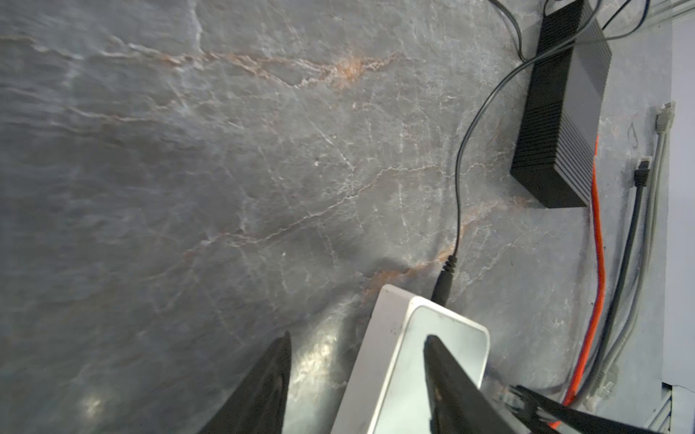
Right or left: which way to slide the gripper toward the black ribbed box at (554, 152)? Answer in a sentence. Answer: For the black ribbed box, it's right.
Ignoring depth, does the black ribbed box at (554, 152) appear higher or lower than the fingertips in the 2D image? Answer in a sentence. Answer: The black ribbed box at (554, 152) is higher in the 2D image.
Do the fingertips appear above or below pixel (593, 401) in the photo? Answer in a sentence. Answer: In the photo, the fingertips are above pixel (593, 401).
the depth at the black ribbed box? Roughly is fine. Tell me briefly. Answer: 7in from the camera.
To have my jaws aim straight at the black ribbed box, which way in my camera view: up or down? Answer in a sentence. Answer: The answer is up.
